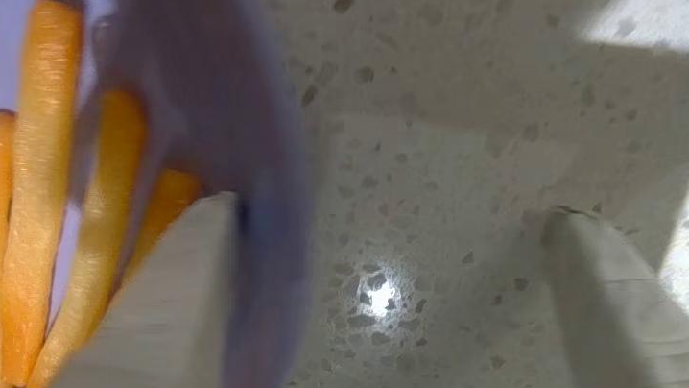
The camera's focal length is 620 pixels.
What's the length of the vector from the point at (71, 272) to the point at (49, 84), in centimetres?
About 3.9 centimetres, straight-line.
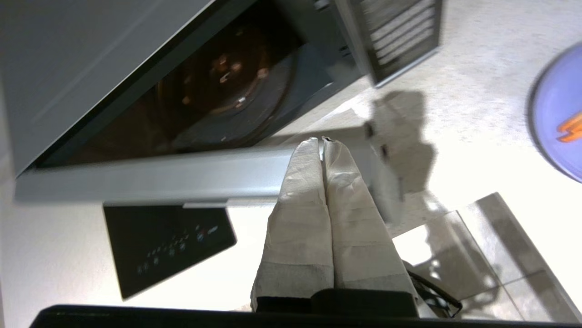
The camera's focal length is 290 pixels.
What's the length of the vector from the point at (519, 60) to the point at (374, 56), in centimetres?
About 19.6 centimetres, straight-line.
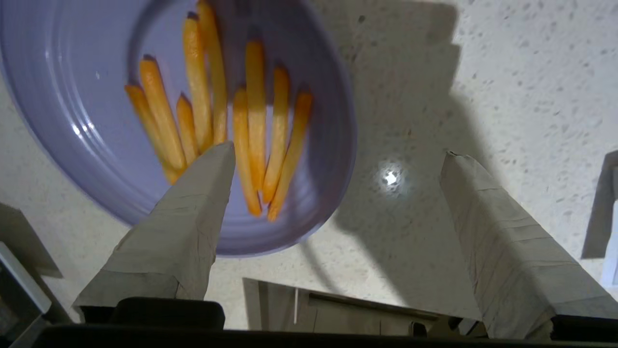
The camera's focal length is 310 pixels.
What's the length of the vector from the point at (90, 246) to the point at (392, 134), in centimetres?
About 26.4 centimetres, straight-line.
